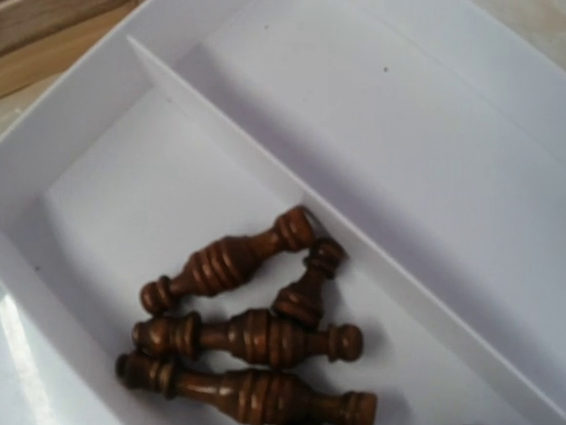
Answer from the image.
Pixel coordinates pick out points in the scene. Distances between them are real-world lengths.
point (357, 196) to point (107, 296) straight line ... 9.0 cm
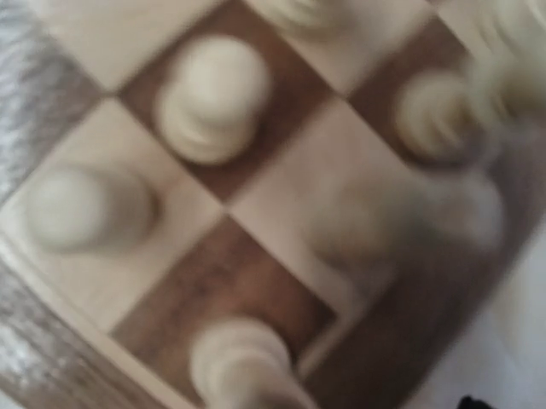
point (417, 389) to point (460, 87) straight line ... 8.0 cm
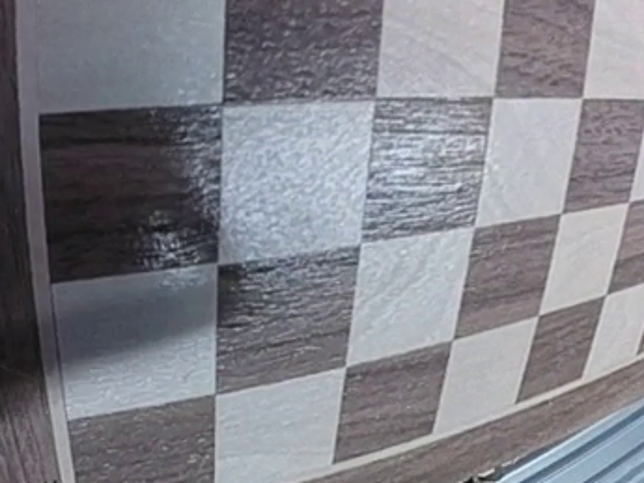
point (234, 51) to point (107, 92) straight line ... 2.2 cm
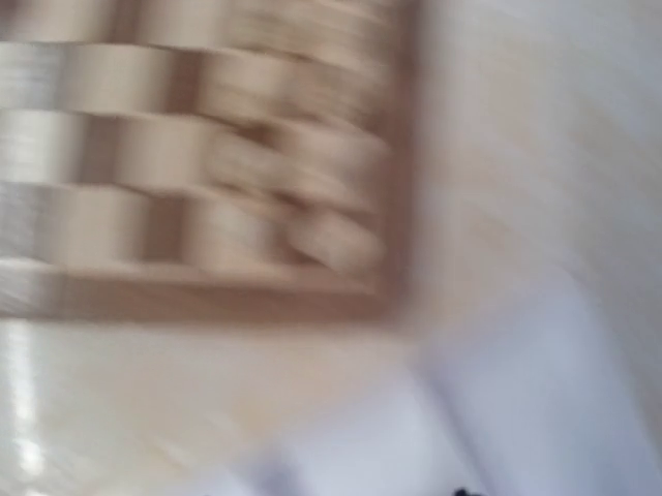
point (148, 218) to point (341, 181) straight line ... 7.7 cm
